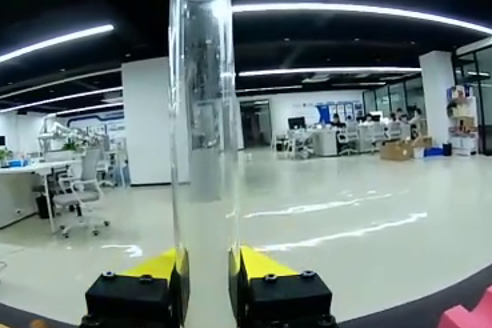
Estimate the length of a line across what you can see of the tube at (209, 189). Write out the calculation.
Real size ≈ 2.3 cm
Opposite edges: (172, 190), (236, 189)
Apparent size = √((236 − 172)² + (190 − 189)²) = 64 px
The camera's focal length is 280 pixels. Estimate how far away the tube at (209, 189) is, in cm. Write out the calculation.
Depth = focal length × real size ÷ apparent size = 280 × 2.3 ÷ 64 = 10.1 cm
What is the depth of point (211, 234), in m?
0.10
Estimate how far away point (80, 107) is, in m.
5.30
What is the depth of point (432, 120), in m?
4.87
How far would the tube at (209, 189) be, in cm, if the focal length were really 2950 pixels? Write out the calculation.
Depth = focal length × real size ÷ apparent size = 2950 × 2.3 ÷ 64 = 106.0 cm
